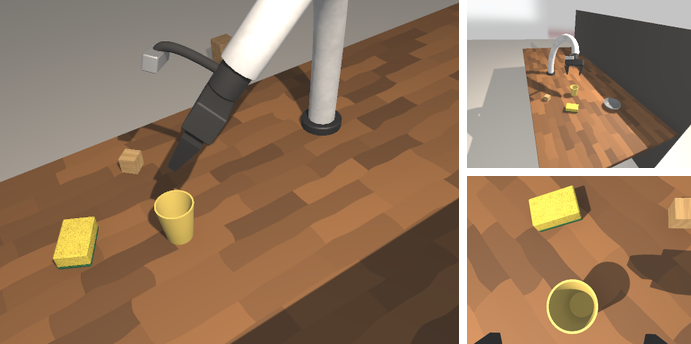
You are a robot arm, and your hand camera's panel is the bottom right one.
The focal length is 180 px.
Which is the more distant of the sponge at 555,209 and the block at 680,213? The sponge is further.
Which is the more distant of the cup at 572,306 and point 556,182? Point 556,182 is further.
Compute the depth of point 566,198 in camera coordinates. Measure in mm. The depth is 311mm.
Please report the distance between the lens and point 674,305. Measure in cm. Roughly 27.1cm.
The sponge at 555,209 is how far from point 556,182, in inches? Best guess: 3.4in.
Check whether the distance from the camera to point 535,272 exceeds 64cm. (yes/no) no
